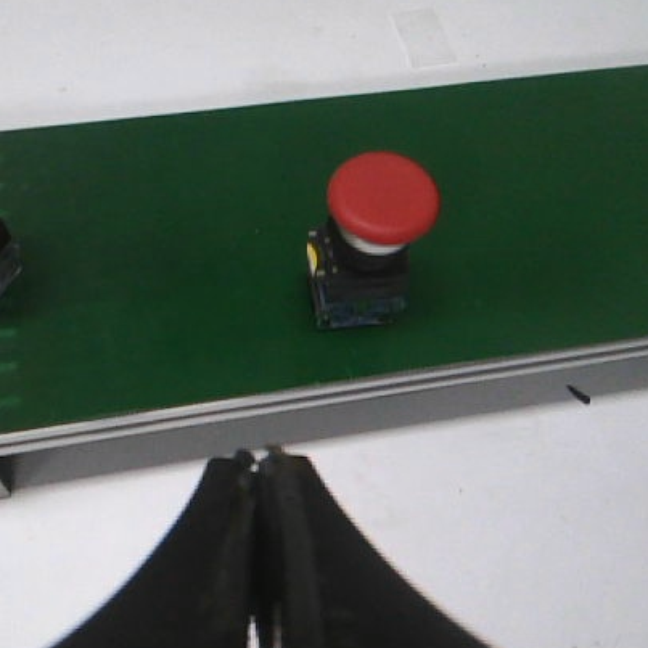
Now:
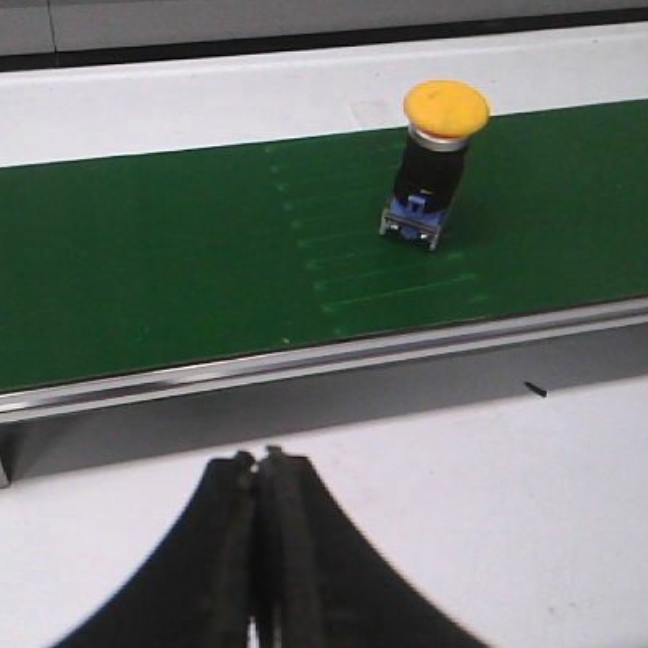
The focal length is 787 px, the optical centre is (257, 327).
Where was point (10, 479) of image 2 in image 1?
[11, 490]
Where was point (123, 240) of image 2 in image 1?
[133, 232]
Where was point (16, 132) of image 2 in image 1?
[6, 42]
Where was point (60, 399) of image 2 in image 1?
[62, 434]
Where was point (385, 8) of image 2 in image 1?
out of view
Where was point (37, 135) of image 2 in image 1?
[31, 47]
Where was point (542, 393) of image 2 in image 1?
[585, 399]
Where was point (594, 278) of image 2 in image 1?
out of view
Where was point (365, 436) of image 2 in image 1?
[392, 446]
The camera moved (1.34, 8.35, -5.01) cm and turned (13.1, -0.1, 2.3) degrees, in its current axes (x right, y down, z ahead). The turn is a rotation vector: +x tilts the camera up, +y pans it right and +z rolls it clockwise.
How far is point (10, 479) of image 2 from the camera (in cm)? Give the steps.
In image 1: (11, 490)
Lens distortion: small
With the camera's turn undone = (11, 490) rotated by (-13.1, 0.1, -2.3) degrees = (4, 701)
Disparity in y = 701 − 479 = 222 px
Pixels from centre = 701 − 327 = 374 px
Depth = (focal length × move down − pixels from centre × move ahead) / disparity = (787 × 8.35 − 374 × (-5.01)) / 222 = (6571.45 − (-1873.74)) / 222 = 8445.19 / 222 = 38.0 cm
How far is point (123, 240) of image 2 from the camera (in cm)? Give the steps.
In image 1: (133, 232)
Lens distortion: small
With the camera's turn undone = (133, 232) rotated by (-13.1, 0.1, -2.3) degrees = (134, 418)
Disparity in y = 418 − 240 = 178 px
Pixels from centre = 418 − 327 = 91 px
Depth = (focal length × move down − pixels from centre × move ahead) / disparity = (787 × 8.35 − 91 × (-5.01)) / 178 = (6571.45 − (-455.91)) / 178 = 7027.36 / 178 = 39.5 cm
